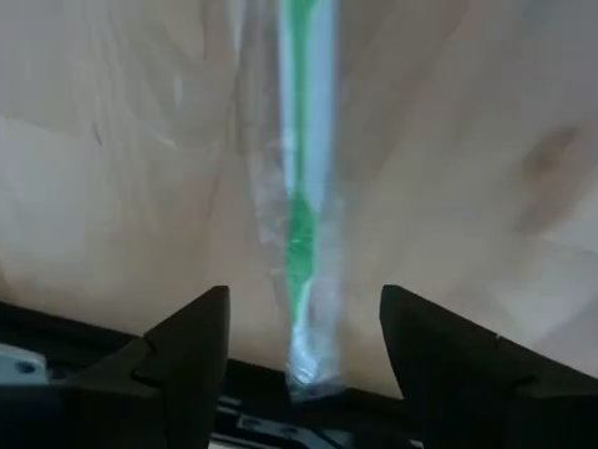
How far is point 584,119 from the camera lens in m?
0.117

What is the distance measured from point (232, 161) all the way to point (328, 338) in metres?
0.114

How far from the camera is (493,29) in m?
0.102

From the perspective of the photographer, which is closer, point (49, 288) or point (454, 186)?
point (454, 186)

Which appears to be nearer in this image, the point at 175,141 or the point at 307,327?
the point at 175,141

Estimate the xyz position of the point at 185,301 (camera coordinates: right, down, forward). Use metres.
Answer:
(-0.058, 0.039, 0.201)

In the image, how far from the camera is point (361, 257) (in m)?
0.166

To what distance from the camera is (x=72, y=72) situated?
117 millimetres

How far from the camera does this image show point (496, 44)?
10.4 centimetres

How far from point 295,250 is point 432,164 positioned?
62 millimetres

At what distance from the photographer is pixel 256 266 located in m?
0.175

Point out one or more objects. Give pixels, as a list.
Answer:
- clear wrapper (303,198)

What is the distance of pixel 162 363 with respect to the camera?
0.206 ft

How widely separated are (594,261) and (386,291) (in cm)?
10.0

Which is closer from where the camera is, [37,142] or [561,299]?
[37,142]

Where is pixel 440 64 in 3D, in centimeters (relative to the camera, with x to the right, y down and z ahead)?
(3.7, -4.2, 10.9)

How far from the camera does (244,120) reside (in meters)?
0.125

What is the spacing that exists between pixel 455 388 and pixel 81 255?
0.556 ft
